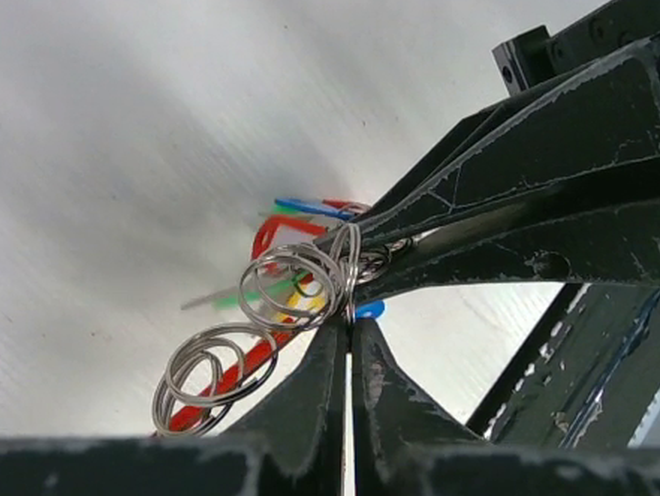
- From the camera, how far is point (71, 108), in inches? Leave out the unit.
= 9.6
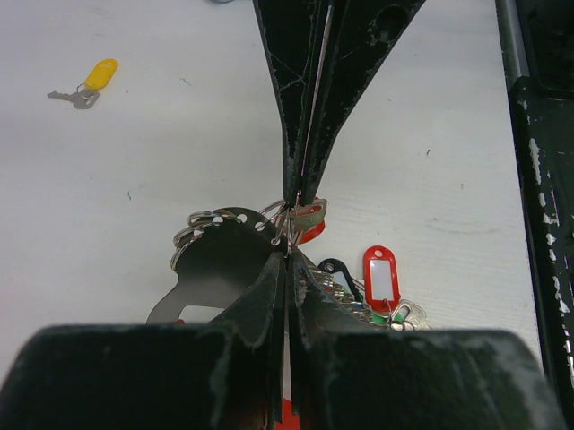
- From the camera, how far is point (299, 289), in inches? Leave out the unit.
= 3.9
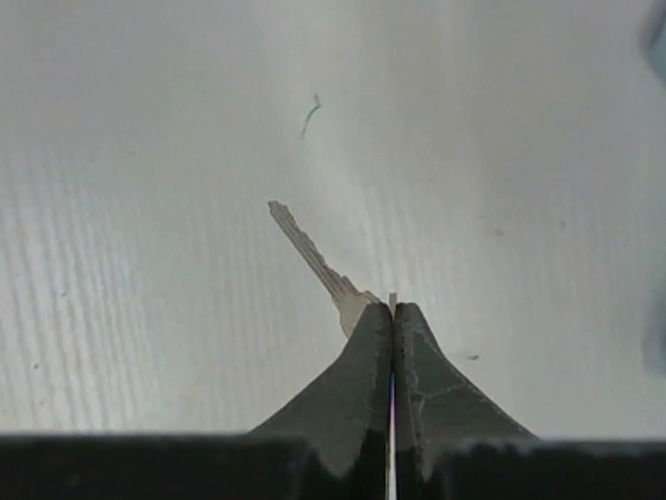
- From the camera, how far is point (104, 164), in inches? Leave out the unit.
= 9.3
